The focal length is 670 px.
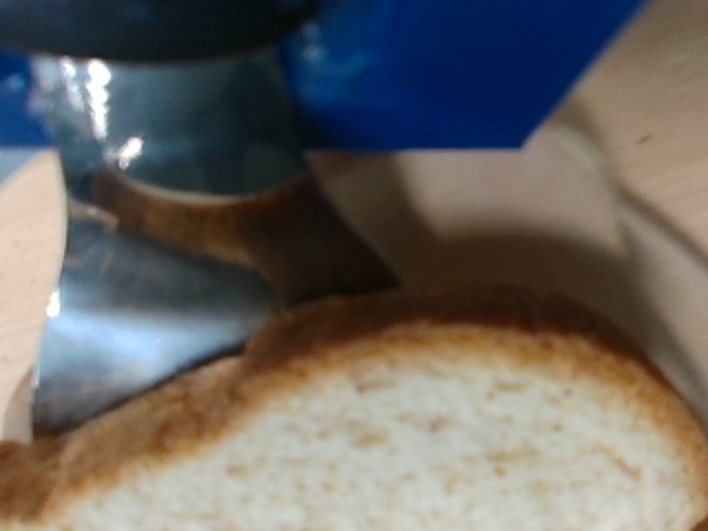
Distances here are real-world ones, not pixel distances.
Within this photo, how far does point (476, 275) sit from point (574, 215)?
0.068 ft

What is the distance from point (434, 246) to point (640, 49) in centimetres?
4.7

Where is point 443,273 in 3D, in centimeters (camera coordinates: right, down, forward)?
(1.5, 0.2, 12.8)

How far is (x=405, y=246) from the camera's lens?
12.6 centimetres

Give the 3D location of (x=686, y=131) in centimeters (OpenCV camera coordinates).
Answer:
(4.9, -2.0, 10.4)

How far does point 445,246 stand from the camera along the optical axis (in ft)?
0.41

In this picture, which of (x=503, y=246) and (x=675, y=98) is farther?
(x=503, y=246)

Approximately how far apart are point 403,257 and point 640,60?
0.05 metres

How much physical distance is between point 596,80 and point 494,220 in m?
0.03

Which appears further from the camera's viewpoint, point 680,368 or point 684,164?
point 680,368

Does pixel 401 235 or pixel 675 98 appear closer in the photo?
pixel 675 98

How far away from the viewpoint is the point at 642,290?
0.13 metres

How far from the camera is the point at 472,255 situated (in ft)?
0.41

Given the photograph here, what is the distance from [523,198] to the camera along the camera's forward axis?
12.3 cm

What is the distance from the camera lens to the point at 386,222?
0.408 feet

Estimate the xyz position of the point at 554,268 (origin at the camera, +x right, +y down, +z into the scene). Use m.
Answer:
(0.036, 0.001, 0.127)

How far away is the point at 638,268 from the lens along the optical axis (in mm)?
128

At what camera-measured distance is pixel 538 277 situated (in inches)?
5.04

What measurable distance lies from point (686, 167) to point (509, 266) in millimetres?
35

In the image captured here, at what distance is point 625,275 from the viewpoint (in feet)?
0.42
